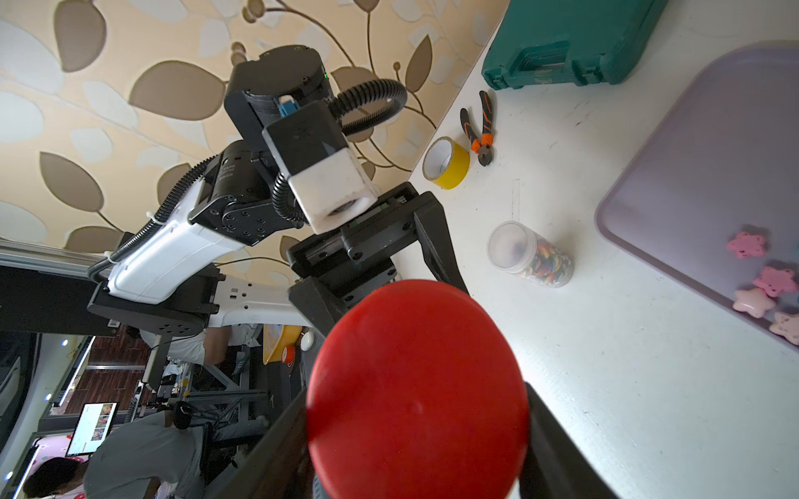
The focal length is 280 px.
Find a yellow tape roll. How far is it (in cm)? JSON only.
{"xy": [445, 165], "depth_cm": 60.1}
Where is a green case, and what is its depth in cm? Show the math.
Position in the image: (562, 40)
Edges: (491, 44), (645, 44)
Size in pixels = 645 - 491 = 154 px
Real size ≈ 23.4 cm
Distance from the camera = focal length · real size / size in pixels = 280 · 23.4 / 154 = 42.5 cm
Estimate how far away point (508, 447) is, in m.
0.080
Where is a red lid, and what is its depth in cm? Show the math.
Position in the image: (420, 420)
Edges: (308, 389), (524, 389)
Size in pixels = 524 - 308 = 216 px
Real size ≈ 6.7 cm
Distance from the camera = focal length · real size / size in pixels = 280 · 6.7 / 216 = 8.7 cm
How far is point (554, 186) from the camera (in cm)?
41.6
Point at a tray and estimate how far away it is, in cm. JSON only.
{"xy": [708, 182], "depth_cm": 28.7}
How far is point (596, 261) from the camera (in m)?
0.350
